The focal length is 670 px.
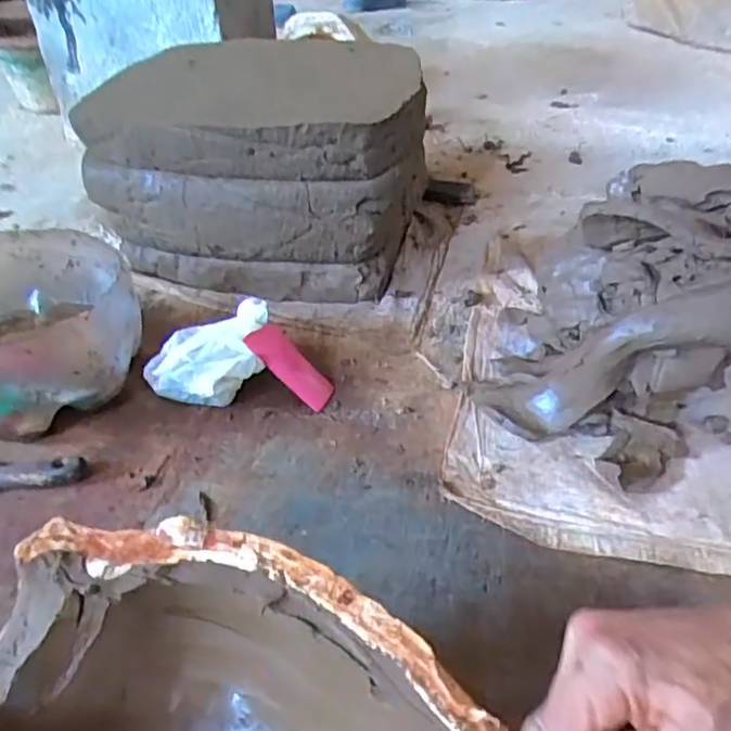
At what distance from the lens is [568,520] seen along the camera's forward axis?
0.590 m

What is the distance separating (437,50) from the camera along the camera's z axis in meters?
1.919

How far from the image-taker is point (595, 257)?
66.4 cm

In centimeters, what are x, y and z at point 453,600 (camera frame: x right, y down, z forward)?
(7.2, 19.0, 53.9)

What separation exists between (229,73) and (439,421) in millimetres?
605

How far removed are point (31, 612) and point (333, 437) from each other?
337 mm

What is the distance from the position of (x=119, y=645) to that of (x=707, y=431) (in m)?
0.574

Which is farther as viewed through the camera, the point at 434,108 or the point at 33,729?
the point at 434,108

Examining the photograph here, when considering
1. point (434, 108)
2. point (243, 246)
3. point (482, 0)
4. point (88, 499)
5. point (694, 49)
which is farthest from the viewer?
point (482, 0)

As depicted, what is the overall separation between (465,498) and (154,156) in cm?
52.9

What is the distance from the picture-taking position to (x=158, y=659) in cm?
40.5

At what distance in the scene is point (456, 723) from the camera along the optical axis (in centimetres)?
34.1

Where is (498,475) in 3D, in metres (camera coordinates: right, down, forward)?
(0.126, 0.104, 0.631)

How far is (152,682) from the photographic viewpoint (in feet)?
1.331

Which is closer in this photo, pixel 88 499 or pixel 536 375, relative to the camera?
pixel 88 499

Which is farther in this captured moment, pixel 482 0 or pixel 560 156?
pixel 482 0

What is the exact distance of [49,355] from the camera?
2.100 ft

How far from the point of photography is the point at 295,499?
61.9 cm

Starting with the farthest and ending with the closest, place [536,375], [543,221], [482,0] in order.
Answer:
[482,0]
[543,221]
[536,375]

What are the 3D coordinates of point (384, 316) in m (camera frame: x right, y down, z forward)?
(0.024, -0.061, 0.824)

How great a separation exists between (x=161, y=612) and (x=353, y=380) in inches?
15.13

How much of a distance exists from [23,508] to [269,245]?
393 millimetres

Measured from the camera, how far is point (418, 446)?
66.8 cm
